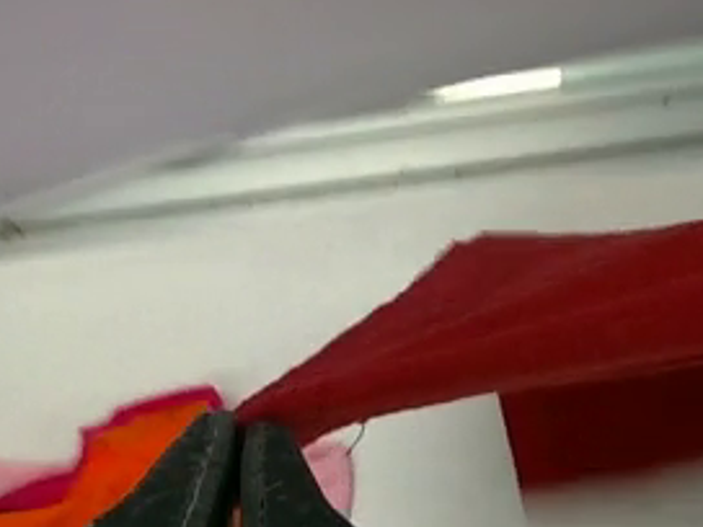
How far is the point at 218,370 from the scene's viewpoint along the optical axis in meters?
0.525

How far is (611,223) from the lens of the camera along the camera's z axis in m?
0.526

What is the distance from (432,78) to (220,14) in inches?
5.05

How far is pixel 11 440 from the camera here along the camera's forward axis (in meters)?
0.527

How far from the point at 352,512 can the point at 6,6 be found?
28.2 centimetres

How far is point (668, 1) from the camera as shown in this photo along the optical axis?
1.611ft

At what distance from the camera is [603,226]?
1.726 feet

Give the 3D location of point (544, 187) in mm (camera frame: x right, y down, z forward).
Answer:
(99, -39, 538)

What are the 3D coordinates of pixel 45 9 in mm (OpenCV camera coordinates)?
(-133, -110, 435)

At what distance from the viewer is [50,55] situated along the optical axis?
1.537ft

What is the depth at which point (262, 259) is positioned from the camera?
545 mm

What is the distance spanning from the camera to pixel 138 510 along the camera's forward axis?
101 millimetres

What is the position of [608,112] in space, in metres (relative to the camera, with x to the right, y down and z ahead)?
(0.134, -0.079, 0.545)

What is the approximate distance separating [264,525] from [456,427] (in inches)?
16.14

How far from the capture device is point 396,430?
0.501m

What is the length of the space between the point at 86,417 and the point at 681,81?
35.8 centimetres

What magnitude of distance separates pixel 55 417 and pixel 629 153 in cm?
33.2

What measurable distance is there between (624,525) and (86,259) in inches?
12.36
